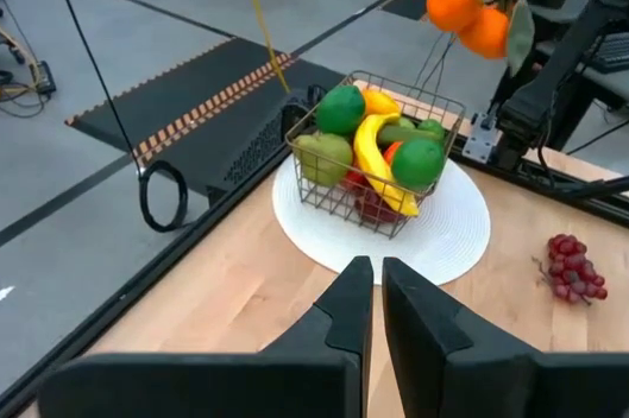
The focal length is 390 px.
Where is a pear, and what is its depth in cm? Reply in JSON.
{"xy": [324, 172], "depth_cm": 56.1}
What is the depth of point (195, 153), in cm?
198.1
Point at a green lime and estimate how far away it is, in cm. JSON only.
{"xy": [419, 157], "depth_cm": 48.2}
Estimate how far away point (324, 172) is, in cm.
56.1
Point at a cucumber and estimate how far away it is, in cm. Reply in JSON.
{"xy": [395, 133], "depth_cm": 62.5}
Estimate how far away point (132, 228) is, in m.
1.593
